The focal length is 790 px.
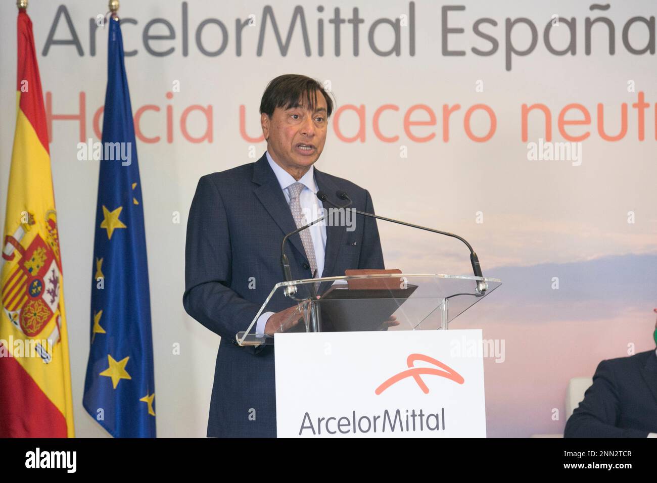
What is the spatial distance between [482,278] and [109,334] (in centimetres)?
235

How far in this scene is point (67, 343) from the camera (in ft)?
13.3

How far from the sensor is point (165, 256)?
14.0 feet

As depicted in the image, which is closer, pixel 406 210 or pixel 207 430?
pixel 207 430

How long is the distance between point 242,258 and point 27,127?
179cm

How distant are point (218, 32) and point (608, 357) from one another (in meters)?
2.80

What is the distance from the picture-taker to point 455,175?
4367 mm

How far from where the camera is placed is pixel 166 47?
430 cm

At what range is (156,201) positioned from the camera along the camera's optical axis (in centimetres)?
427

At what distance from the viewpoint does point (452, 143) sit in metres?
4.38

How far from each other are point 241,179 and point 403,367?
121 centimetres

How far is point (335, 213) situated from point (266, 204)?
0.86 ft

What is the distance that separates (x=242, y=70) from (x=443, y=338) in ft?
8.89

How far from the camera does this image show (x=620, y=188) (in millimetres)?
4402

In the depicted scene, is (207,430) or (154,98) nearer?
(207,430)

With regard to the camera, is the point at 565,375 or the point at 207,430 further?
the point at 565,375

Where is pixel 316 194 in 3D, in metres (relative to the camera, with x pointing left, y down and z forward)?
(0.04, -0.17, 2.81)

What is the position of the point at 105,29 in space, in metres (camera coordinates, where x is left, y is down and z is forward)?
(1.21, -1.15, 4.27)

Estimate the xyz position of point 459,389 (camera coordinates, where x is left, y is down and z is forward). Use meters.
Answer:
(-0.33, 0.38, 2.01)

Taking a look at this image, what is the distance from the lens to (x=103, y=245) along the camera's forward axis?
397cm

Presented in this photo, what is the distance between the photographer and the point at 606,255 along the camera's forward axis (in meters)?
4.38
